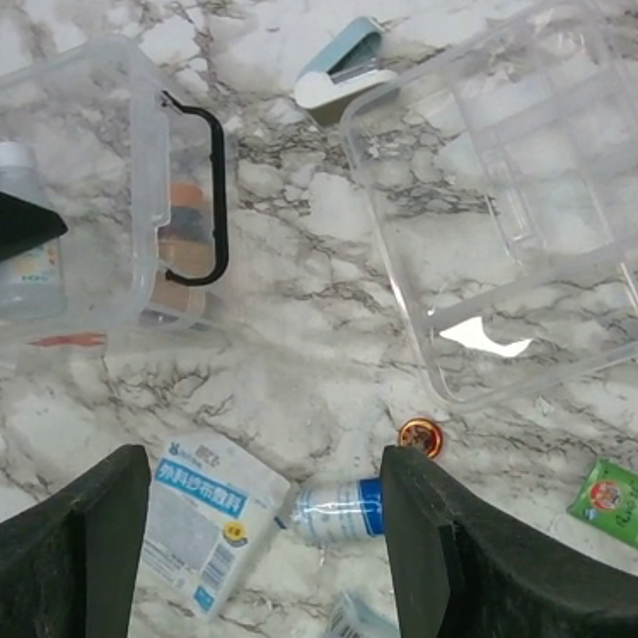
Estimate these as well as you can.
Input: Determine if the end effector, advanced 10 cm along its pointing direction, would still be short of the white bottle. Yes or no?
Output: Yes.
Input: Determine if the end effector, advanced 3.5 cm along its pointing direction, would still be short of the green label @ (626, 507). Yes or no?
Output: Yes.
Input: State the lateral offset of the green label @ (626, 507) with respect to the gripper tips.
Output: Right by 17.4 cm.
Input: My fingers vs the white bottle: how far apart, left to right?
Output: Left by 13.9 cm.
